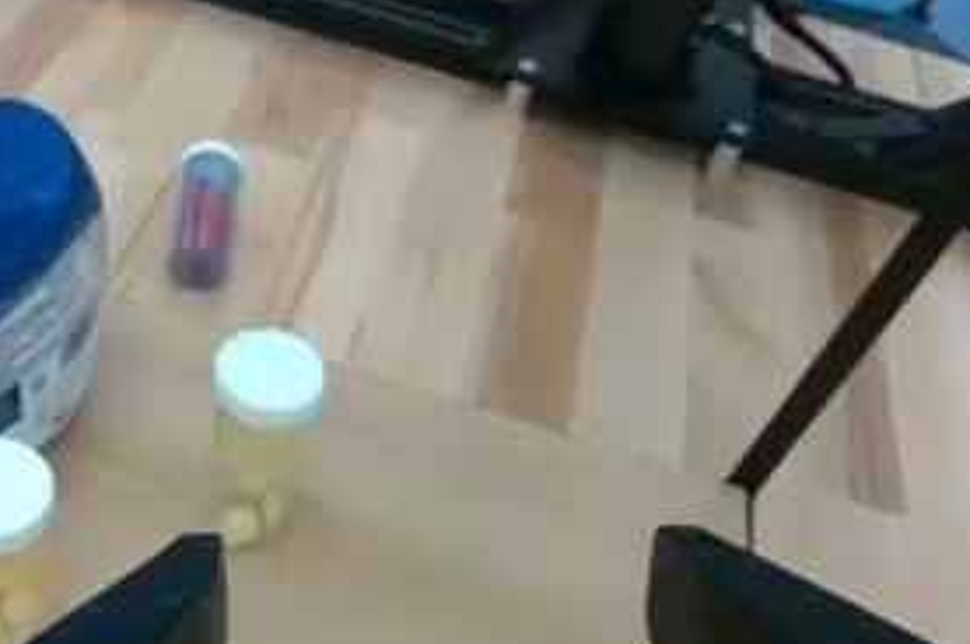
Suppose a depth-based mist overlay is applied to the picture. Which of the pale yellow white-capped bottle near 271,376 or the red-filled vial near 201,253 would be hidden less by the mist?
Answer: The pale yellow white-capped bottle
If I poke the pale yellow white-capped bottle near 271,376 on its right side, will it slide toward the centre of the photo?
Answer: No
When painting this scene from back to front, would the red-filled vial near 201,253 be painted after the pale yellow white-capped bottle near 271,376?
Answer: No
